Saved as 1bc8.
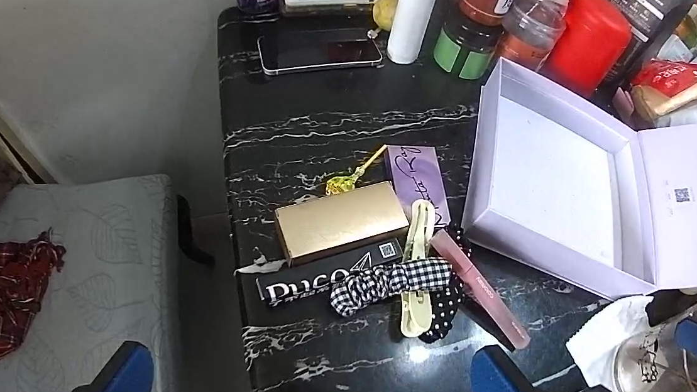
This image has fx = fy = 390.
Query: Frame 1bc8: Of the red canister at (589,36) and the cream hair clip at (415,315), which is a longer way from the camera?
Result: The red canister
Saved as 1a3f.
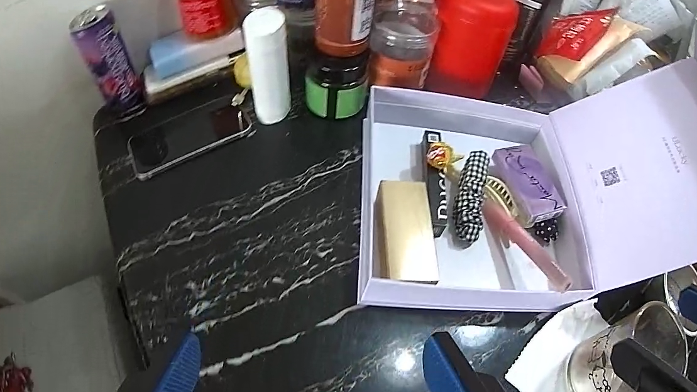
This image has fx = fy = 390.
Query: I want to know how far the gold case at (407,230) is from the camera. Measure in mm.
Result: 328 millimeters
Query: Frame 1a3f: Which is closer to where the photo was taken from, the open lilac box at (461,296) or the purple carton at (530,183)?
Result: The open lilac box
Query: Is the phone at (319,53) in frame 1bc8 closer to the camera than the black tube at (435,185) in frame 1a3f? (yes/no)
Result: No
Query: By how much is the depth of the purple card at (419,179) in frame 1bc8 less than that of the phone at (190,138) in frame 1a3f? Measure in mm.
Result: 79 millimeters
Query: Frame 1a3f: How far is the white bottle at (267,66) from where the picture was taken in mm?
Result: 363 millimeters
